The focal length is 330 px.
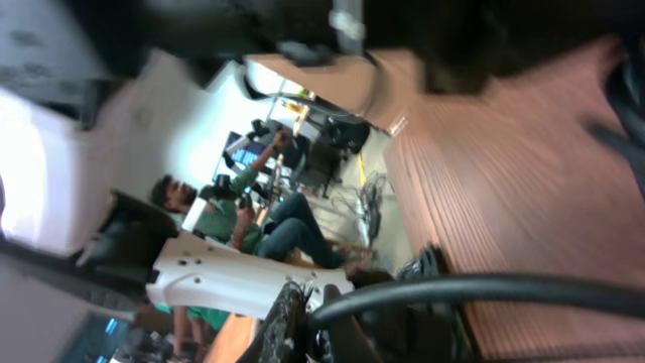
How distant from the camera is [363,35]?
0.344 ft

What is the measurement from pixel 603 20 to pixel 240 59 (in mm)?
116

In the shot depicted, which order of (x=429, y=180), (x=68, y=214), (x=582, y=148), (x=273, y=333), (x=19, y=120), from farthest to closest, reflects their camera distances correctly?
1. (x=429, y=180)
2. (x=582, y=148)
3. (x=68, y=214)
4. (x=19, y=120)
5. (x=273, y=333)

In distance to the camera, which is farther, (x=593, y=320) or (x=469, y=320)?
(x=469, y=320)

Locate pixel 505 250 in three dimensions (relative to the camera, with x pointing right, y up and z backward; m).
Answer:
(0.227, -0.087, -0.397)

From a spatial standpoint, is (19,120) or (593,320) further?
(593,320)

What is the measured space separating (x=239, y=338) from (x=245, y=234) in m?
0.555

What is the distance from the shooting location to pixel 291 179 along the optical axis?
391.9cm

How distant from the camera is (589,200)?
32.9 cm

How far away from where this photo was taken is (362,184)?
3.252m

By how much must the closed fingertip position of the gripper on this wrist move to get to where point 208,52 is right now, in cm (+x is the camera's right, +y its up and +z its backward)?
(-4.4, 8.5, -3.5)

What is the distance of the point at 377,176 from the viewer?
2.986m

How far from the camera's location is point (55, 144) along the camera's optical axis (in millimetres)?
179

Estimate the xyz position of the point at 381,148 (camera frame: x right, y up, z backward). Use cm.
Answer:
(59.6, 29.8, -316.9)

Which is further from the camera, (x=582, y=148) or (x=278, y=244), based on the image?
(x=278, y=244)

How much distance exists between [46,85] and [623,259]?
422 mm

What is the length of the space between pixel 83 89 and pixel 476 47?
15.4 centimetres

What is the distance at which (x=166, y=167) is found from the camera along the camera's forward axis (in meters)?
3.977

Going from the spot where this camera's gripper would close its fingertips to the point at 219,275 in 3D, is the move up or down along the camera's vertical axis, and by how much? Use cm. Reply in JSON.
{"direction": "down", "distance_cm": 5.8}

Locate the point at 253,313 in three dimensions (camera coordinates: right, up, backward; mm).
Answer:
(-66, -133, -325)

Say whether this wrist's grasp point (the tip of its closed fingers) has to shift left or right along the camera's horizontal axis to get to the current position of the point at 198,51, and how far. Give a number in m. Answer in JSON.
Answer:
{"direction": "left", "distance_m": 0.049}

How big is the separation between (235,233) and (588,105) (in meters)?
1.680

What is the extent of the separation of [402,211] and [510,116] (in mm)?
268

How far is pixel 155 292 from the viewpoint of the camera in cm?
30.1

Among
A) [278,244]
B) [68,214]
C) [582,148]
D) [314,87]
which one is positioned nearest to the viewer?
[68,214]

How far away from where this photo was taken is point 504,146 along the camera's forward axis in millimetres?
472

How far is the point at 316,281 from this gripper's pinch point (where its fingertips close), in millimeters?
253
